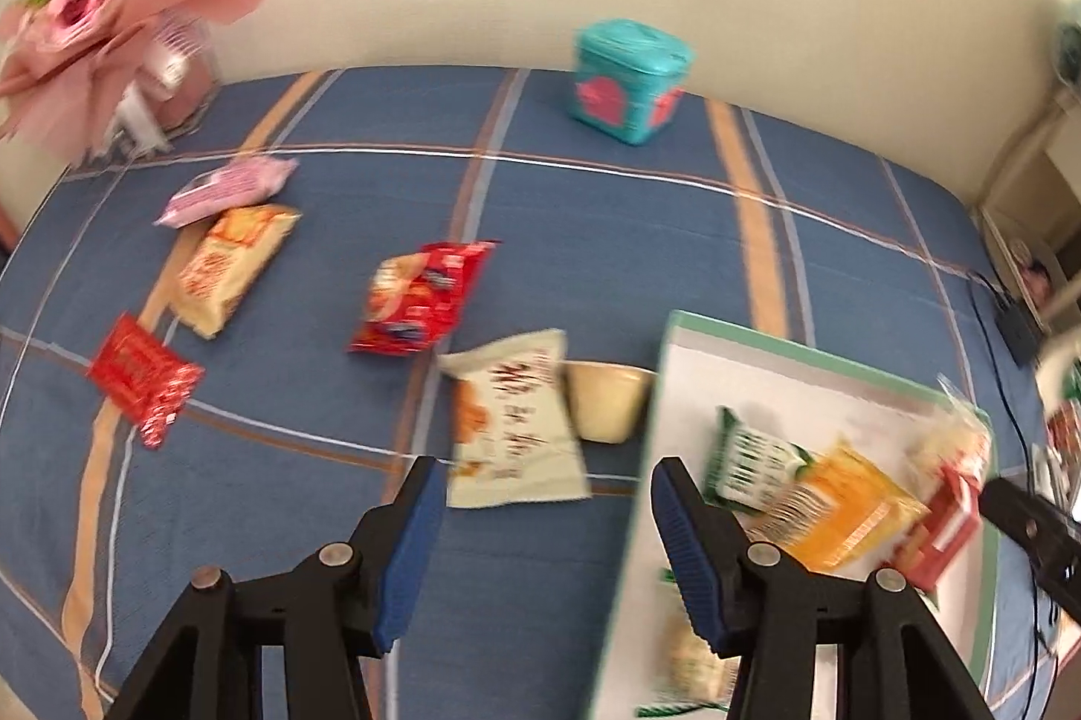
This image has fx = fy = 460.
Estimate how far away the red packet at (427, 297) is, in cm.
23.2
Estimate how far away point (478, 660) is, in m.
0.176
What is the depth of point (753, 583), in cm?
6.8
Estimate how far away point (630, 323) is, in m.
0.265
